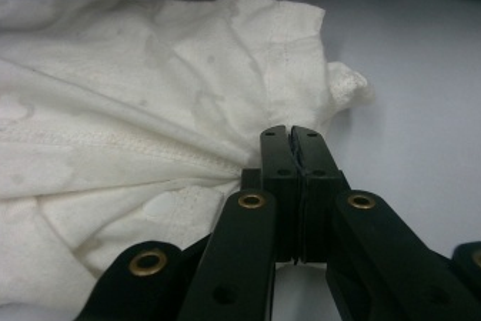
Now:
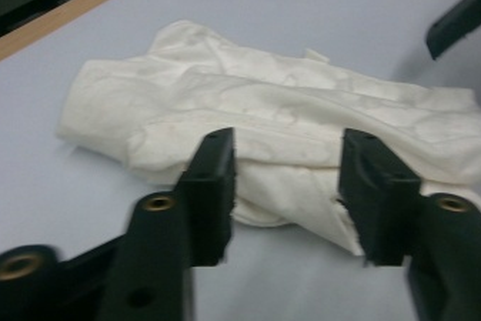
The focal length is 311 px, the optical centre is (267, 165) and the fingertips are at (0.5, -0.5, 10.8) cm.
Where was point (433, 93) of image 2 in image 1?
[273, 7]
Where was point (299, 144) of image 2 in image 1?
[10, 160]
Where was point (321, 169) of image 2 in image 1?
[63, 195]
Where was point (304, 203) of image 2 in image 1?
[24, 267]
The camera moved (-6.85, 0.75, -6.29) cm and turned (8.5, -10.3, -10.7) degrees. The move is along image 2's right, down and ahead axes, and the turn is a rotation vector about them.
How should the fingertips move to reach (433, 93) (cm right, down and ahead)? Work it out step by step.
In image 1: (273, 7)
Lens distortion: small
Corrected for the turn = (273, 7) rotated by (-8.5, 10.3, 10.7) degrees = (352, 67)
Shift in x = 352 − 433 = -81 px
Pixels from centre = 352 − 267 = 85 px
Depth = (focal length × move right − pixels from centre × move ahead) ÷ shift = (311 × (-6.85) − 85 × (-6.29)) ÷ (-81) = (-2130.35 − (-534.65)) ÷ (-81) = -1595.7 ÷ (-81) = 19.7 cm
Right of the camera = (x − centre x) × depth ÷ focal length = (433 − 267) × 19.7 ÷ 311 = 10.5 cm
Down from the camera = (y − centre y) × depth ÷ focal length = (93 − 165) × 19.7 ÷ 311 = -4.6 cm
Offset = (right, down, depth) − fingertips = (10.5, -4.6, 19.7) − (0.5, -0.5, 10.8) = (10.0, -4.1, 8.9) cm
Between the fingers? no
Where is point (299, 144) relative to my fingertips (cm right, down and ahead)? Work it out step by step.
In image 1: (10, 160)
Lens distortion: small
Corrected for the turn = (10, 160) rotated by (-8.5, 10.3, 10.7) degrees = (93, 167)
Shift in x = 93 − 299 = -206 px
Pixels from centre = 93 − 267 = -174 px
Depth = (focal length × move right − pixels from centre × move ahead) ÷ shift = (311 × (-6.85) − (-174) × (-6.29)) ÷ (-206) = (-2130.35 − 1094.46) ÷ (-206) = -3224.81 ÷ (-206) = 15.7 cm
Right of the camera = (x − centre x) × depth ÷ focal length = (299 − 267) × 15.7 ÷ 311 = 1.6 cm
Down from the camera = (y − centre y) × depth ÷ focal length = (144 − 165) × 15.7 ÷ 311 = -1.1 cm
Offset = (right, down, depth) − fingertips = (1.6, -1.1, 15.7) − (0.5, -0.5, 10.8) = (1.1, -0.6, 4.9) cm
Between the fingers? no
